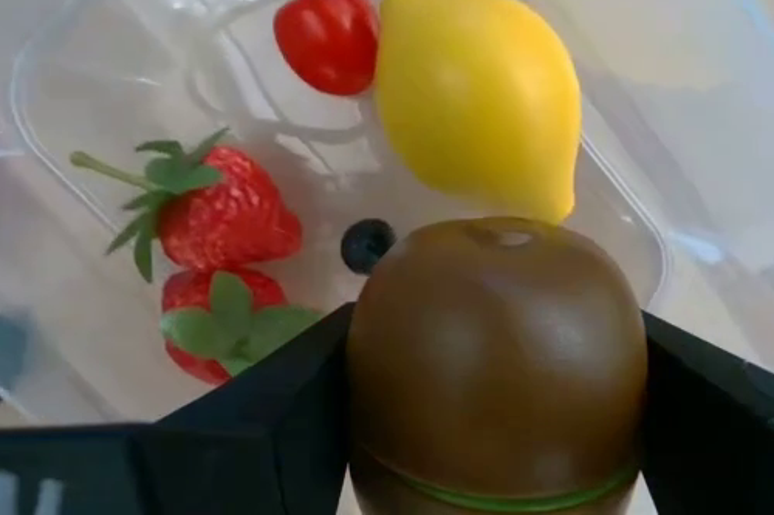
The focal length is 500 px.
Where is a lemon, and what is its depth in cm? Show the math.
Pixel: (476, 81)
Endpoints: (374, 88), (579, 106)
Span in pixels = sqrt((579 - 374)^2 + (106 - 88)^2) = 206 px
Actual span: about 4.5 cm
Depth = focal length * actual span / span in pixels = 500 * 4.5 / 206 = 10.9 cm
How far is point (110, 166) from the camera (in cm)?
14.4
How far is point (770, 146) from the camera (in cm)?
14.5
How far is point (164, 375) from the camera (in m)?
0.159
